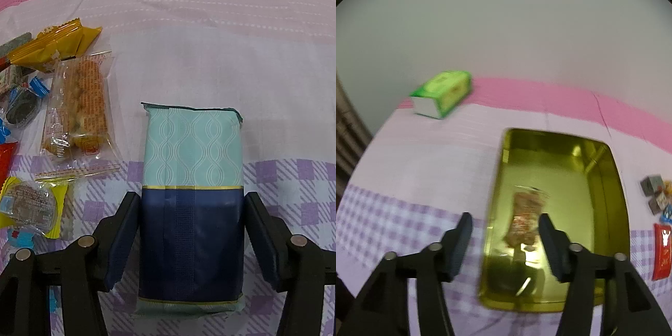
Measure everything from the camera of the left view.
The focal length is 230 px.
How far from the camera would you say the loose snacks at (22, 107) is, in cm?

13.8 cm.

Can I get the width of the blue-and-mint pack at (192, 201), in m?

0.050 m.

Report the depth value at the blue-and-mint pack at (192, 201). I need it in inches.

4.1 in.

